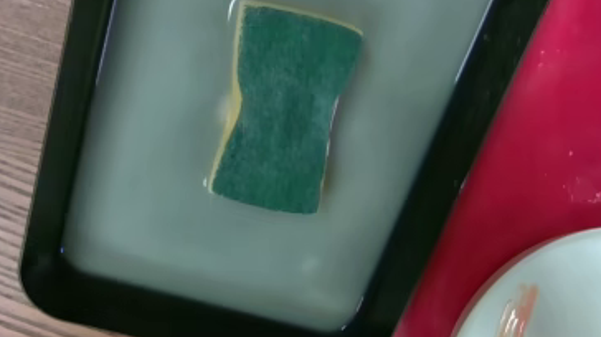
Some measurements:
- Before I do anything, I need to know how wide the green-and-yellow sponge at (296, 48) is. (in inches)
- I'd estimate 1.9 in.
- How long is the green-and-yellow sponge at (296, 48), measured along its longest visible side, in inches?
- 3.5 in.
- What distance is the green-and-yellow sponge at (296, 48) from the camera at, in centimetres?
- Around 23.2 cm.
